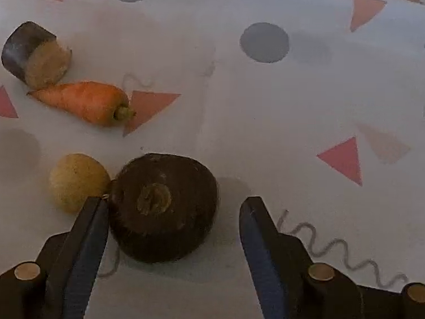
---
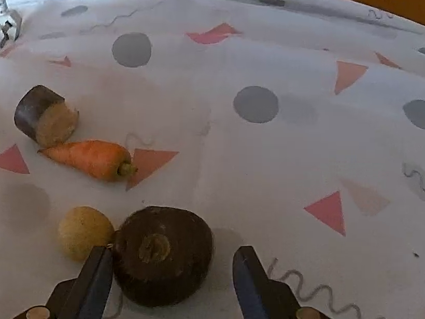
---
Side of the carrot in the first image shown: left.
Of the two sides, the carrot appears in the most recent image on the left.
